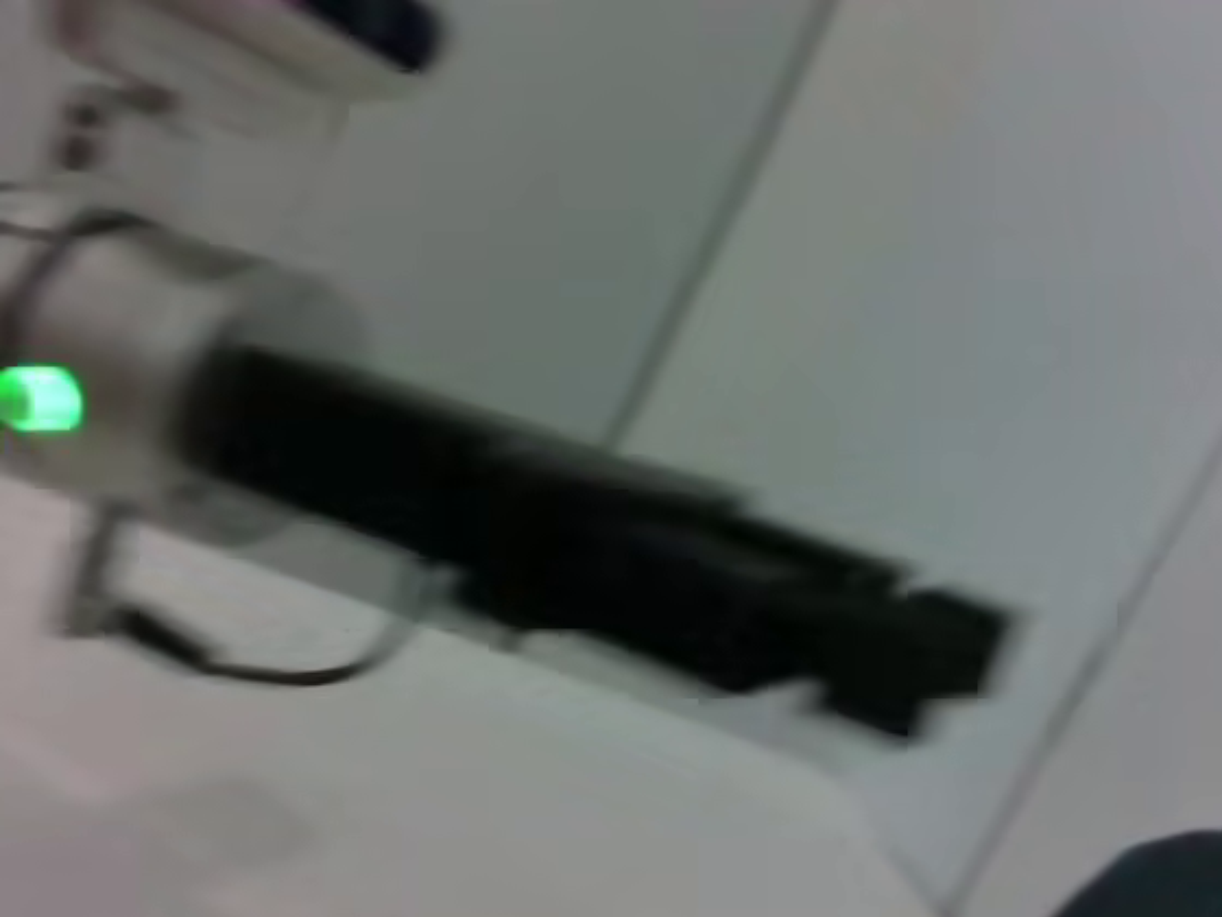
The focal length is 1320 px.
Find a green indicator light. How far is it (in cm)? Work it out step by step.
Location: (40, 398)
Endpoints: (41, 367), (41, 431)
Size in pixels = 431 - 367 = 64 px
True size ≈ 1.4 cm
Distance from the camera = focal length × true size / size in pixels = 1320 × 1.4 / 64 = 28.9 cm
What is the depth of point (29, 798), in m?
0.418
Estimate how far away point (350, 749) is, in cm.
54.9
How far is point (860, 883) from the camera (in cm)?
69.3
